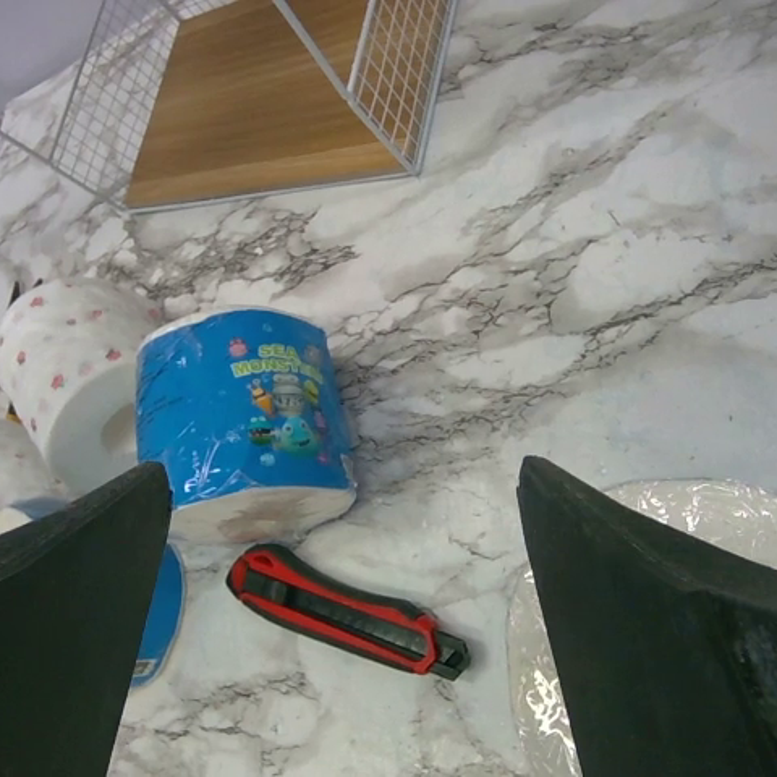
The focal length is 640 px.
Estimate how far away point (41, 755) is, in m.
0.090
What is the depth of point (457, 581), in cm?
32.8
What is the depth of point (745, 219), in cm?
29.8
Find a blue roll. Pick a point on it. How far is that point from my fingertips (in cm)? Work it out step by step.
Where the fingertips would meet: pixel (340, 476), depth ≈ 14.9 cm
Blue roll: pixel (242, 420), depth ≈ 30.3 cm
Ahead = object depth - fingertip depth = 30.3 - 14.9 = 15.4 cm
Right of the fingertips ≈ -5.3 cm
Down from the fingertips ≈ -0.6 cm
Straight-line distance = sqrt(ahead^2 + right^2 + down^2) = sqrt(15.4^2 + (-5.3)^2 + (-0.6)^2) = 16.3 cm
